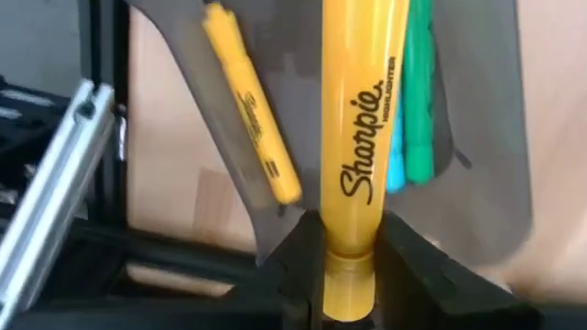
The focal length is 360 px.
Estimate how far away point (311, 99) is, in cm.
22.2
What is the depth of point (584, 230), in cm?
26.2
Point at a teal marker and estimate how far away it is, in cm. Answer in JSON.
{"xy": [419, 52], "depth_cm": 19.0}
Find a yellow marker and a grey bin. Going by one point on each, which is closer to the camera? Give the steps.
Yellow marker: at (220, 25), depth ~ 18.7 cm
Grey bin: at (467, 209), depth ~ 25.5 cm
Depths: 18.7 < 25.5
Answer: yellow marker
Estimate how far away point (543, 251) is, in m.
0.271
